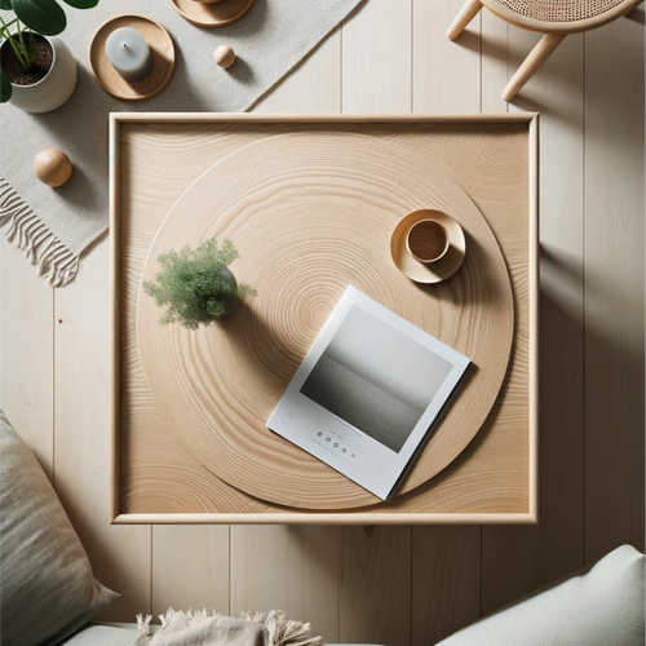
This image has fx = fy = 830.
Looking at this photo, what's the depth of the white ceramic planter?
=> I'd estimate 150 centimeters.
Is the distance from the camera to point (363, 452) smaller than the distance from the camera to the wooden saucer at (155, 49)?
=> Yes.
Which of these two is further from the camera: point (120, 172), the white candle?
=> The white candle is the farther one.
